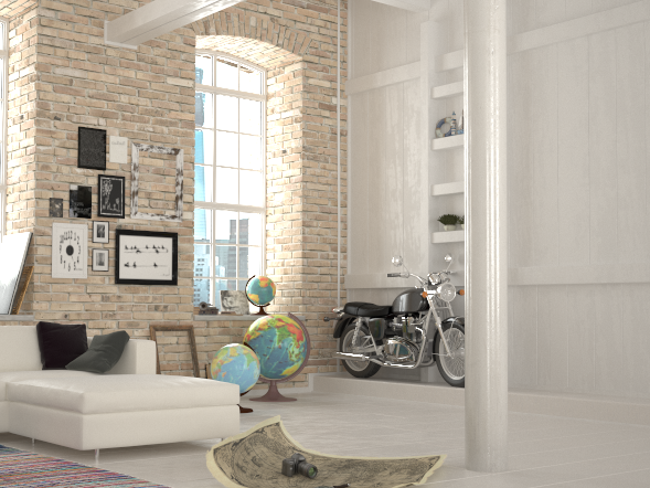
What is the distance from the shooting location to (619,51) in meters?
8.91

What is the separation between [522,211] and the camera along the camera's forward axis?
9595mm

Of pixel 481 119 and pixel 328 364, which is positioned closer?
pixel 481 119

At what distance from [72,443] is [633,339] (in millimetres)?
5093

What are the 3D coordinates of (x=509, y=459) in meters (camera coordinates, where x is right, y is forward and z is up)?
(1.11, 6.04, -1.31)

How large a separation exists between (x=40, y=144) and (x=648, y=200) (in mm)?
5391

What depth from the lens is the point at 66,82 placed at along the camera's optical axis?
29.9 ft

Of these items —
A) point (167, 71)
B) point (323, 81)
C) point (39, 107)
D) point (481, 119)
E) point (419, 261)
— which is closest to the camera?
point (481, 119)

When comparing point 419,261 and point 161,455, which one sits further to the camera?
point 419,261

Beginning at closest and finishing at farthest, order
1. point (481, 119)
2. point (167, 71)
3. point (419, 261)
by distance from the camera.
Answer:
1. point (481, 119)
2. point (167, 71)
3. point (419, 261)

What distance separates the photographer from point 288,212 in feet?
36.5

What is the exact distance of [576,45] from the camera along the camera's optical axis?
9.24m

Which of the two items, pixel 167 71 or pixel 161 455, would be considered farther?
pixel 167 71

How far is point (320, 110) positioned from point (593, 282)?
12.5 ft

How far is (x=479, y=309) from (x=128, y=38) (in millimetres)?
5182

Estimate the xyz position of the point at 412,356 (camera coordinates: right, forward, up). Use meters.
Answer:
(0.87, 9.92, -1.12)

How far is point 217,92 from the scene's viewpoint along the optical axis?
36.4ft

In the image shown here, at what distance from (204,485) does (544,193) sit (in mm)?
5454

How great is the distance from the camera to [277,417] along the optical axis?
6016 mm

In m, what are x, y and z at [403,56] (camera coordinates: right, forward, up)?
(0.84, 10.90, 2.04)

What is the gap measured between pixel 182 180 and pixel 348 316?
2.36 meters

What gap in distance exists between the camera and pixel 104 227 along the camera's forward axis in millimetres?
9293

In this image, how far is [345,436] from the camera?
702 centimetres
